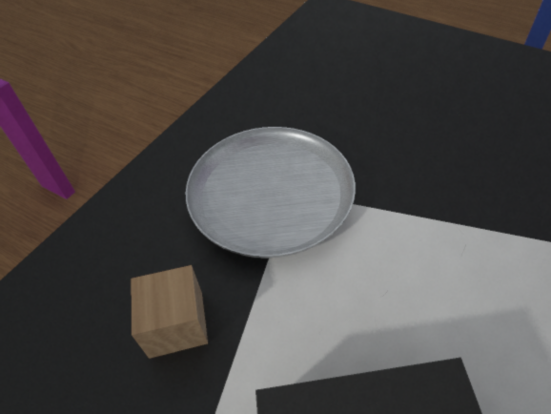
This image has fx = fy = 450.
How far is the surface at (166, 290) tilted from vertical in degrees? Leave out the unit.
90
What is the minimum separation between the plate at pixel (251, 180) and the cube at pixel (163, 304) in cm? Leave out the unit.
3
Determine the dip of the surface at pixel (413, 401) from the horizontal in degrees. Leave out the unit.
0
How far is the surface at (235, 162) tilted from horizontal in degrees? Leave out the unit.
0
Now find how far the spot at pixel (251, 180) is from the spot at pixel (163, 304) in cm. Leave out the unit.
14
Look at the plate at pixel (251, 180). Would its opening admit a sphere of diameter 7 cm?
Yep.
